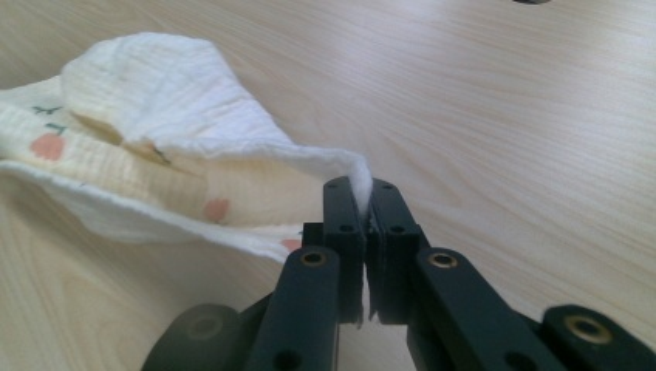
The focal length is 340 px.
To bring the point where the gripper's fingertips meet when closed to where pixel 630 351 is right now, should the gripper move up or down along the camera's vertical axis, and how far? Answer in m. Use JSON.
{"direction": "down", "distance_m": 0.017}

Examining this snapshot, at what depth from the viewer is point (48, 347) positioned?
159 mm

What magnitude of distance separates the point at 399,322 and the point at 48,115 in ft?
0.819

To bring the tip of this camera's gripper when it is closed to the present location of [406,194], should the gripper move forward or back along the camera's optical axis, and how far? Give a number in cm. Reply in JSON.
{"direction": "forward", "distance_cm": 8.7}

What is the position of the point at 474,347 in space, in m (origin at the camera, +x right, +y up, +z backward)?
(0.022, -0.023, -0.049)

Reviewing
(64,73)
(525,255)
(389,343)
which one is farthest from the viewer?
(64,73)

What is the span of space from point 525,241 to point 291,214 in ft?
0.407

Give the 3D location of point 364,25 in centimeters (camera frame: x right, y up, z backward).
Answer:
(3.5, 15.0, -31.2)

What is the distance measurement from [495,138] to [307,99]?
13.5cm

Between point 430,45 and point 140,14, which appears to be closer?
point 430,45

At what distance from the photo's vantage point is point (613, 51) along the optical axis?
267mm

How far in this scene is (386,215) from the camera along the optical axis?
0.283 ft

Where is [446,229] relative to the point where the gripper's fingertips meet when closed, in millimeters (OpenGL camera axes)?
(57, -15, -71)

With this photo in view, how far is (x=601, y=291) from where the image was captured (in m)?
0.160

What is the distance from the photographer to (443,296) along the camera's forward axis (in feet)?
0.198

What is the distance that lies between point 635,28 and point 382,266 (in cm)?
35.7

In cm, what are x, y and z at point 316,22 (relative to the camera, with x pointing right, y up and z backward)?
(-1.0, 15.8, -32.1)

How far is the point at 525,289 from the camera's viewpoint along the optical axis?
0.162m

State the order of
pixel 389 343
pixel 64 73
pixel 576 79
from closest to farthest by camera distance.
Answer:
pixel 389 343 → pixel 64 73 → pixel 576 79

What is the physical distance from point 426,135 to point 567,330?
183 millimetres

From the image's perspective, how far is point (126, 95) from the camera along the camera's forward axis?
21.0 centimetres

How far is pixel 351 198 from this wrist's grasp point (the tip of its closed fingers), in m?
0.017

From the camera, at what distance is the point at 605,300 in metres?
0.157

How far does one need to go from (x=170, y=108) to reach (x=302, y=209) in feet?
0.337

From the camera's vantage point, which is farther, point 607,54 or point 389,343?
point 607,54

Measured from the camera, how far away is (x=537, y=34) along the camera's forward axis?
0.943 ft
